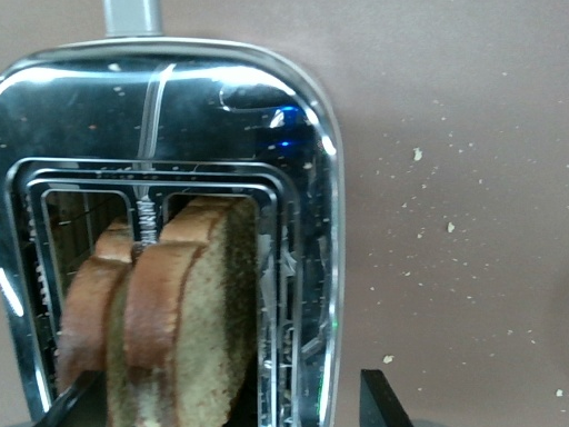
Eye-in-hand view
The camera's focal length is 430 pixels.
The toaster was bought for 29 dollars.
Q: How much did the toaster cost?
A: The toaster cost 29 dollars.
Q: Compute the depth of point (410, 30) in camera coordinates. I need it in cm. A rough figure will do.
A: ~31cm
Q: i need the depth for point (405, 18)
I need it in cm. A rough figure will do.
A: ~30cm
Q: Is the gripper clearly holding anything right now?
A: No, its dark fingers are at the bottom edge and don't clearly hold anything.
Q: Tell me the distance from the viewpoint to the chrome-topped toaster @ (169, 89). I need it in cm. A rough figure will do.
A: ~15cm
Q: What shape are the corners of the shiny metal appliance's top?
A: They are rounded.
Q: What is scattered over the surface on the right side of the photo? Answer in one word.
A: Crumbs
Q: Find out if point (209, 115) is farther than 20cm from the camera
Answer yes or no.
A: no
